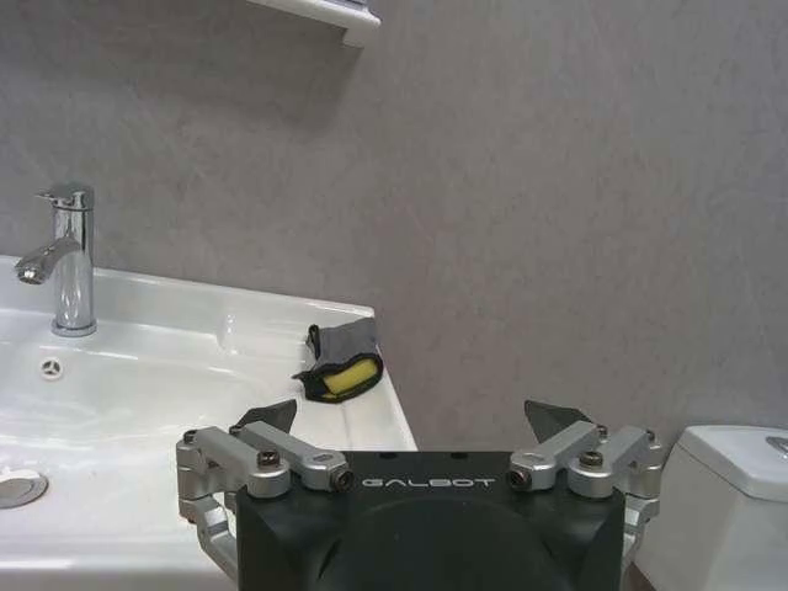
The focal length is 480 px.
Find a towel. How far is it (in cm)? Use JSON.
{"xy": [341, 362], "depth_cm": 60.2}
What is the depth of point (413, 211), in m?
0.74
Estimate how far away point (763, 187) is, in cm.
84.0
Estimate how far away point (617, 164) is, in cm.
77.6
